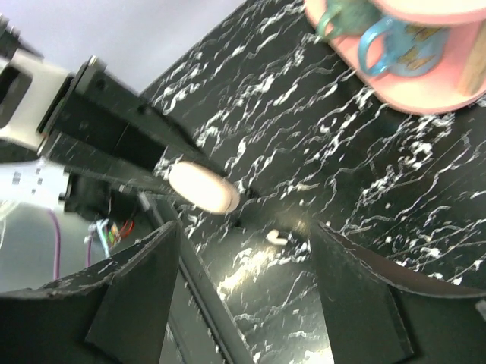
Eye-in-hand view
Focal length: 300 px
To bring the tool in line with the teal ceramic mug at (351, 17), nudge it right.
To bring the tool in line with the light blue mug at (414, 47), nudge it right.
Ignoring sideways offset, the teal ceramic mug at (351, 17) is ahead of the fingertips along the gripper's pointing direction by 41.2 centimetres.
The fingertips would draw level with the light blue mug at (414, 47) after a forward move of 30.5 centimetres.
